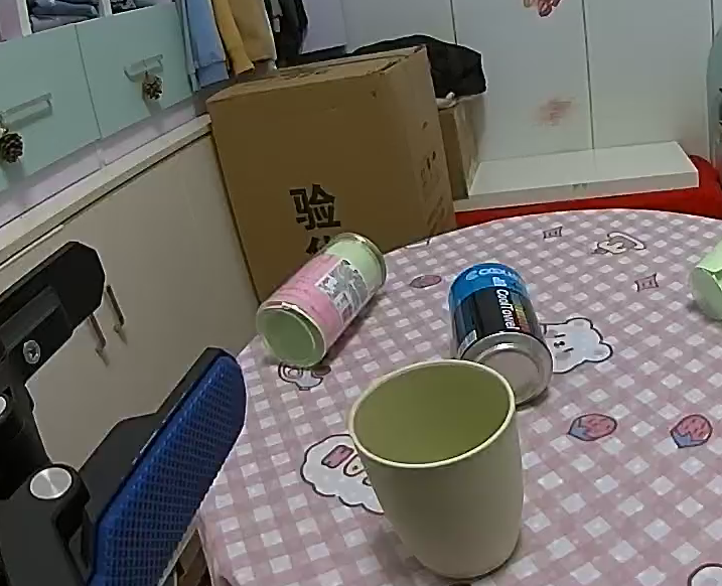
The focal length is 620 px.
<question>Is point x=651, y=505 more remote from the camera than point x=274, y=94? Answer yes or no.</question>
<answer>No</answer>
<question>How much farther from the camera is point x=559, y=69 than point x=182, y=351?</question>
<answer>0.46 m.</answer>
<question>Between point x=274, y=94 and point x=651, y=505, how far is it?</question>
<answer>Best guess: 1.12 m.</answer>
